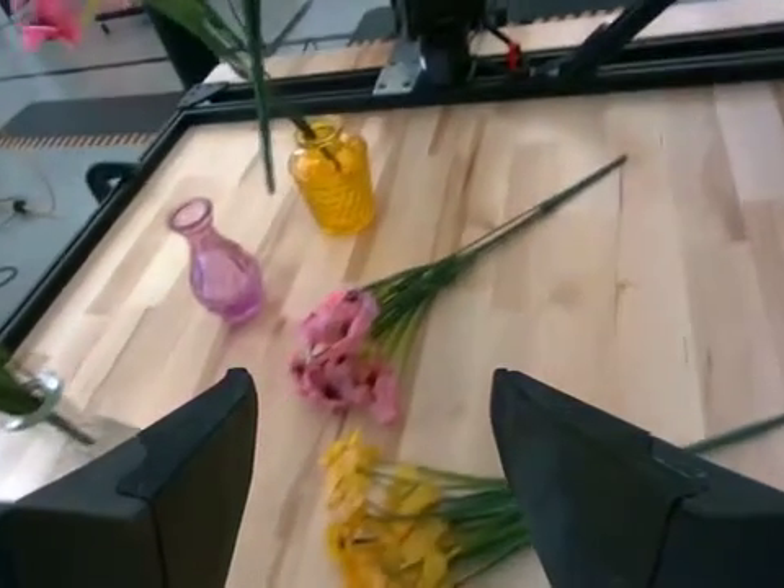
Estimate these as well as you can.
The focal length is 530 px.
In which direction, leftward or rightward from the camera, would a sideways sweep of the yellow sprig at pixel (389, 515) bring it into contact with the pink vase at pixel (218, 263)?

Leftward.

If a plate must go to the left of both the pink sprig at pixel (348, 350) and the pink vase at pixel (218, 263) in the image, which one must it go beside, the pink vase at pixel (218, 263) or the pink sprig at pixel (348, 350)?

The pink vase.

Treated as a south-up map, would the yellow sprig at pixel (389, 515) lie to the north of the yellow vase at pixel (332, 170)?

Yes.

